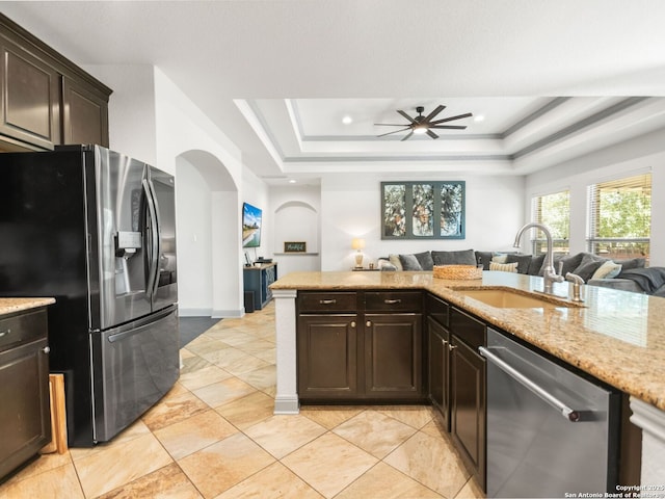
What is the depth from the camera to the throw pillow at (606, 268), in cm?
368.9
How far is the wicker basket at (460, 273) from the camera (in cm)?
227.9
